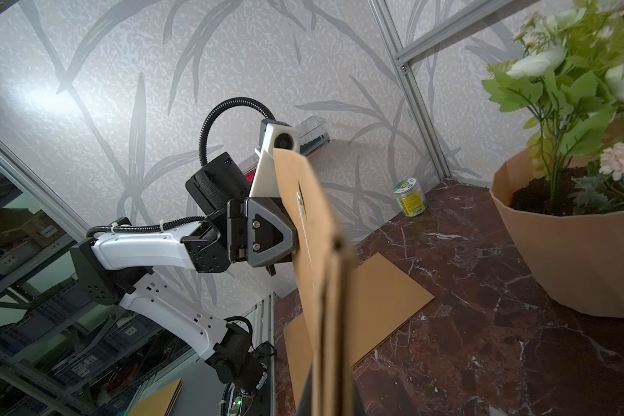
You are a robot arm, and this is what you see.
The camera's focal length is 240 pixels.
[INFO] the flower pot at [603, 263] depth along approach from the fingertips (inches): 6.3
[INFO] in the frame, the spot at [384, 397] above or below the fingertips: below
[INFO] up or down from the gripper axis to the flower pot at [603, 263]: down
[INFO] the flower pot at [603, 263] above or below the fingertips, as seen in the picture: above
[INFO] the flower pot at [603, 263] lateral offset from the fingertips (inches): right by 12.0
